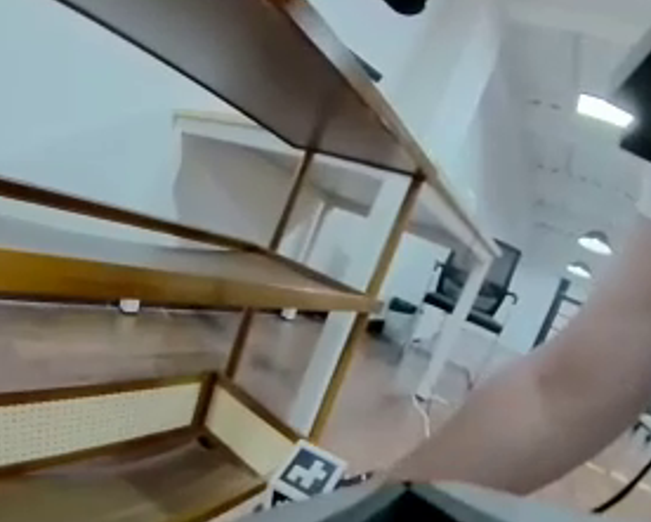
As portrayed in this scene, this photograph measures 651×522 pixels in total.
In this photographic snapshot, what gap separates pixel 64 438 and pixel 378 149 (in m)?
0.649

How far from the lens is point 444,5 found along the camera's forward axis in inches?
77.65

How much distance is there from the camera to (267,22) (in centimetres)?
22.6

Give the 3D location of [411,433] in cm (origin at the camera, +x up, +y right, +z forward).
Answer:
(-59.4, 29.0, 111.0)

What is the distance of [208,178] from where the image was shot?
50.23 inches

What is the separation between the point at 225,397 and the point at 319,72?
1.928ft

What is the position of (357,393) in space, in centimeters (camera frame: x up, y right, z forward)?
(-52.0, 11.9, 133.3)

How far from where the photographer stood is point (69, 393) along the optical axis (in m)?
0.487

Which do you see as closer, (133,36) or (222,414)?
(133,36)

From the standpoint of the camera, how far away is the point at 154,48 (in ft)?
1.155

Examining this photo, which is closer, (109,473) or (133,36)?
(133,36)

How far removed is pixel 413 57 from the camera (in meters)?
2.006

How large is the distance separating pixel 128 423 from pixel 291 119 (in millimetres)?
568

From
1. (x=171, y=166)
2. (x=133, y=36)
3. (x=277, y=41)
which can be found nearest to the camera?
(x=277, y=41)

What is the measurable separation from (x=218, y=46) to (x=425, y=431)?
1.253 metres

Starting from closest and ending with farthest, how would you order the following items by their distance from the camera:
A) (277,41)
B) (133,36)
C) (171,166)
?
(277,41), (133,36), (171,166)

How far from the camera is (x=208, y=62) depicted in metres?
0.344

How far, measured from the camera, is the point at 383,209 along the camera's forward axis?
0.610m

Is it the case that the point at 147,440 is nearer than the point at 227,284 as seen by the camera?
No

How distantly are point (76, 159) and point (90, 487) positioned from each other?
33.14 inches

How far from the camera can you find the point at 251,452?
0.595 m

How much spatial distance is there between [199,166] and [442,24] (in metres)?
1.762

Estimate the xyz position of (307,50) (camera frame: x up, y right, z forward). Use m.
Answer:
(0.153, -0.016, 0.247)
